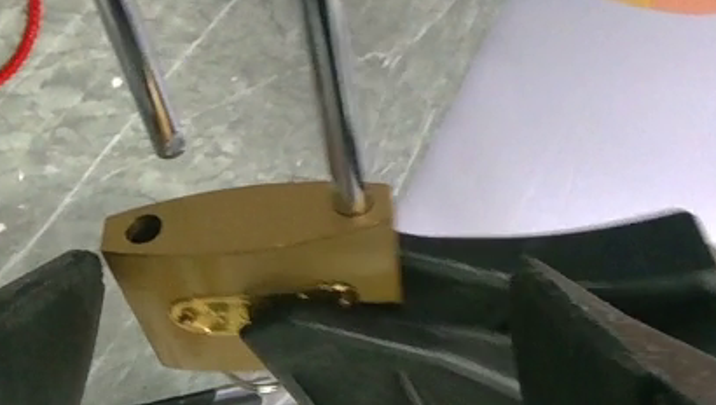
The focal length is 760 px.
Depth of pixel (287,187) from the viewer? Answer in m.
0.149 metres.
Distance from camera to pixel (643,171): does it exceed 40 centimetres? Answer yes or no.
Yes.
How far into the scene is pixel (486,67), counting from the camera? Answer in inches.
34.5 inches.
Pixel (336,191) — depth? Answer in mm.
141 millimetres.
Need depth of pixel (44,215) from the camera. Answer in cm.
39.5 centimetres.
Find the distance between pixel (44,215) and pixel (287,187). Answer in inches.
11.4 inches.
